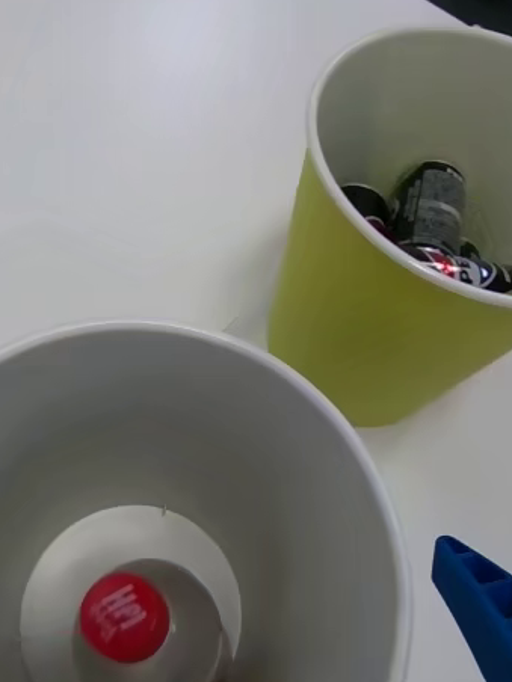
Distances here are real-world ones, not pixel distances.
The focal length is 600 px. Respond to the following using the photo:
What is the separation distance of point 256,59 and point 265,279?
11.63 inches

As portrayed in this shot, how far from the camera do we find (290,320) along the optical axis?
430 mm

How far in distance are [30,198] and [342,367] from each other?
0.336 meters

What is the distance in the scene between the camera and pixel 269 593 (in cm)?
34.7

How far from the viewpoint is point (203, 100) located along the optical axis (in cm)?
64.8

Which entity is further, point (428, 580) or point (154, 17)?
point (154, 17)

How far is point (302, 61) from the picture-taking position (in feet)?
2.308

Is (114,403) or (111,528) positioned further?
(111,528)

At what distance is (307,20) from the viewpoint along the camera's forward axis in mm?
741

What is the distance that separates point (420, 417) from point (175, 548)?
0.782ft

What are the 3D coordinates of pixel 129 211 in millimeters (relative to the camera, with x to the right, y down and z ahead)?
(-120, -121, 563)

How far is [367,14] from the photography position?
0.764m

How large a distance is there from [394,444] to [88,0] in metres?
0.599

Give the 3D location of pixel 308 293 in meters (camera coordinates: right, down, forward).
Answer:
(0.033, -0.029, 0.381)

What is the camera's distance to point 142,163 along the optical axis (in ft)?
1.947

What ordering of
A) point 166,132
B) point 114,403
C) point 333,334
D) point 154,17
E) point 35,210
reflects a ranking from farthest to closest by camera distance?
point 154,17 > point 166,132 > point 35,210 > point 333,334 > point 114,403

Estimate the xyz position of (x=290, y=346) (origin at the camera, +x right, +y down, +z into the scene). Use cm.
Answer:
(2.6, 0.5, 45.0)

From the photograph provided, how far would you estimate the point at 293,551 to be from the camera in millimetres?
308

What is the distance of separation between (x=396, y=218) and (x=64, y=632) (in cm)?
36.7

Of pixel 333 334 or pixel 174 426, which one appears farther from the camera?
pixel 333 334

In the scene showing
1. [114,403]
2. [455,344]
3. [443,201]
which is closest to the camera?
[114,403]

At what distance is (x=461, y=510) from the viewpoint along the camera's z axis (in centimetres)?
48.3

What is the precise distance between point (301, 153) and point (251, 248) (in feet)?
0.449
